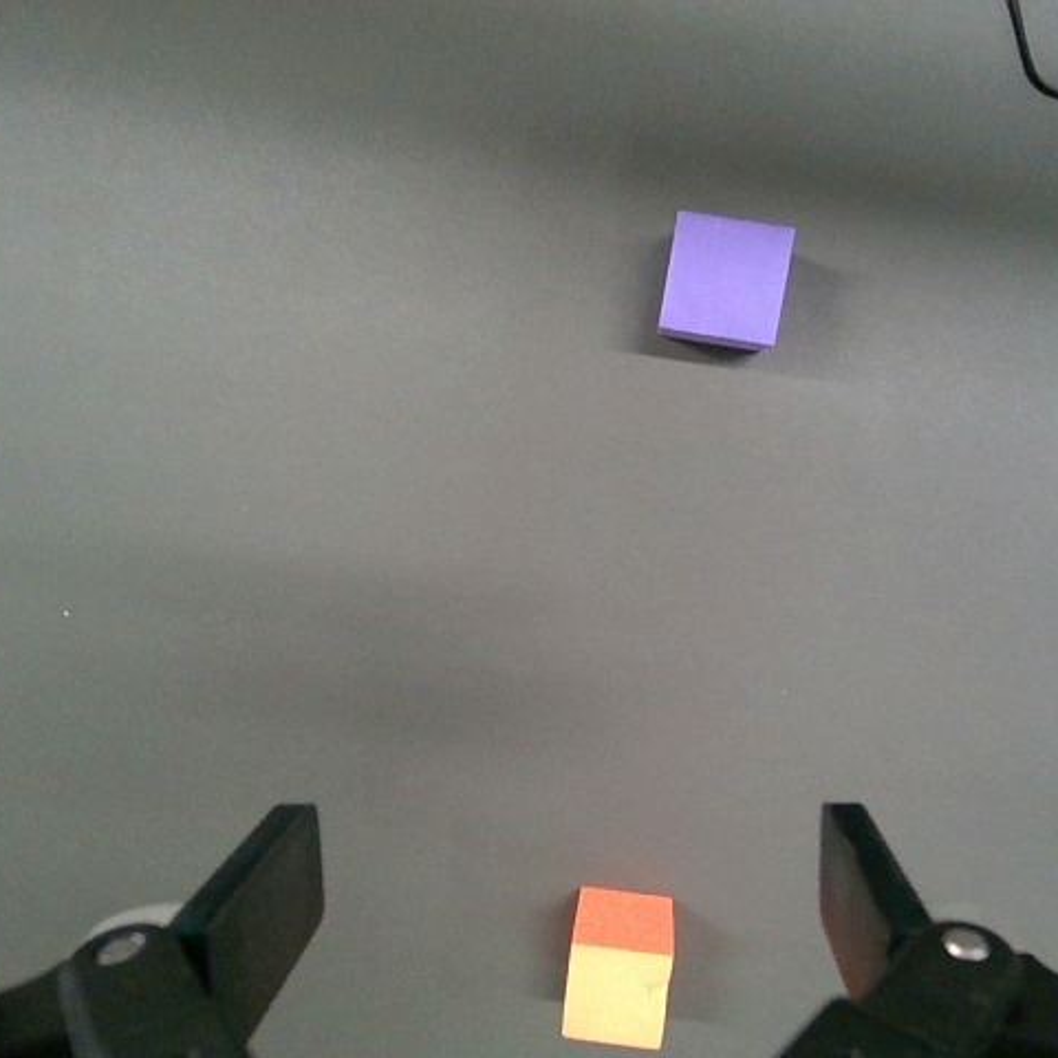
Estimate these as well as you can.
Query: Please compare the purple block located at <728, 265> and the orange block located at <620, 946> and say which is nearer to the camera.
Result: purple block
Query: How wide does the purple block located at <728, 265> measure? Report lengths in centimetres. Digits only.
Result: 5.9
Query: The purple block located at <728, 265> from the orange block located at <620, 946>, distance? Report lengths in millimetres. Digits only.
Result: 389
